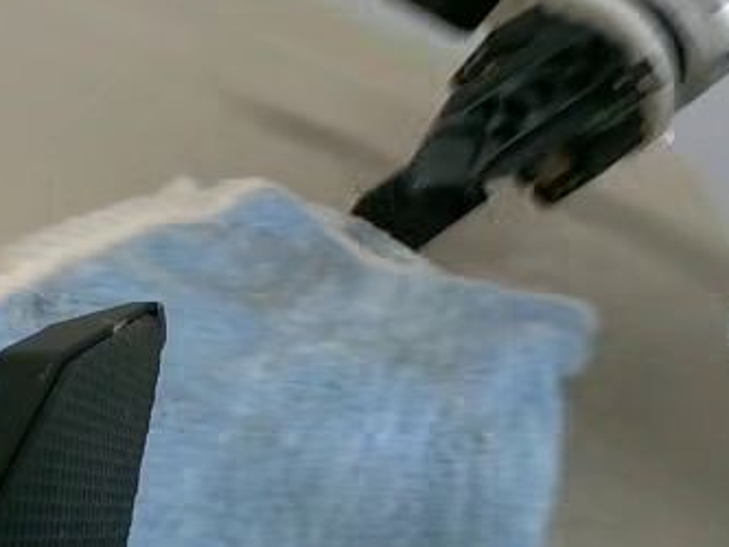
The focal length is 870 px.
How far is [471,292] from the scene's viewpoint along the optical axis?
0.962ft

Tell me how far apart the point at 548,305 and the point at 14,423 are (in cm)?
25.4

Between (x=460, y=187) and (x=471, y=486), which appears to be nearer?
(x=471, y=486)

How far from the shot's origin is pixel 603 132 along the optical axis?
28.5 cm

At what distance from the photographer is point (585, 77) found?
273 millimetres

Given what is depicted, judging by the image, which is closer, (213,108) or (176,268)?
(176,268)

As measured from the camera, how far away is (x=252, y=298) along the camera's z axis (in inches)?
9.48

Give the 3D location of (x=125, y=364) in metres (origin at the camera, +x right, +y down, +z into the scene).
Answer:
(-0.025, 0.010, 0.092)

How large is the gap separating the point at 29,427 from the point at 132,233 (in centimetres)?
18.7

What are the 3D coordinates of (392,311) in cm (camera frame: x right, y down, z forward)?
(0.9, 1.2, 26.2)

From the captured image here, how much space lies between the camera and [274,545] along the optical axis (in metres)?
0.17

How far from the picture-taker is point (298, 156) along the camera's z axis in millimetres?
362

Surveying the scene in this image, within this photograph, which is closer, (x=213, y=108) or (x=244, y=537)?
(x=244, y=537)

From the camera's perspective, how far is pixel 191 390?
19.5 centimetres

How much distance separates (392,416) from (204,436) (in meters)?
0.05

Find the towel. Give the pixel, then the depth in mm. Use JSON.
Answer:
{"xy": [314, 478], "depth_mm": 185}

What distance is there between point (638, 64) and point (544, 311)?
0.09 meters

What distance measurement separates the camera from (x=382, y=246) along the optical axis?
0.965 feet
